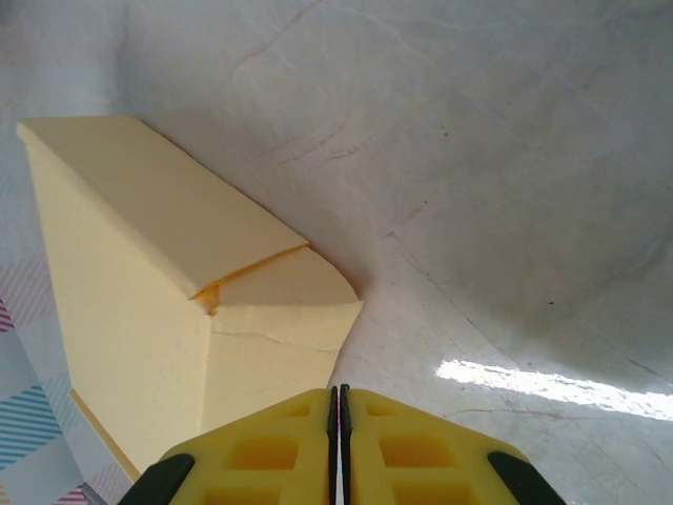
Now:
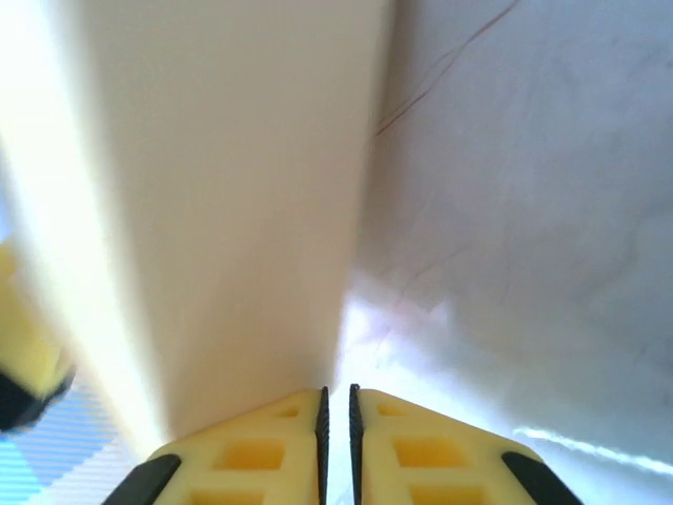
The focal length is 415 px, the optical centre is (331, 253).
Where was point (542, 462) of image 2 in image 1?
on the gripper
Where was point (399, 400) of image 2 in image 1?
on the gripper
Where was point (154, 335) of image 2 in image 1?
out of view
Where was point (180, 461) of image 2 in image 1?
on the gripper
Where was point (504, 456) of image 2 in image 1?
on the gripper
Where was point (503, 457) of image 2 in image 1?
on the gripper
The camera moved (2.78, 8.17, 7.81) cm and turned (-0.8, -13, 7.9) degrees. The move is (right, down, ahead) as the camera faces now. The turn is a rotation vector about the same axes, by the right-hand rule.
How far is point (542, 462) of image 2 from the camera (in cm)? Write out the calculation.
In image 1: it moves with the camera, so can't triangulate
Depth by eye ≈ 6.0 cm
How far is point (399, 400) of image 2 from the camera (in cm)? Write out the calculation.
In image 1: it moves with the camera, so can't triangulate
Depth by eye ≈ 8.0 cm
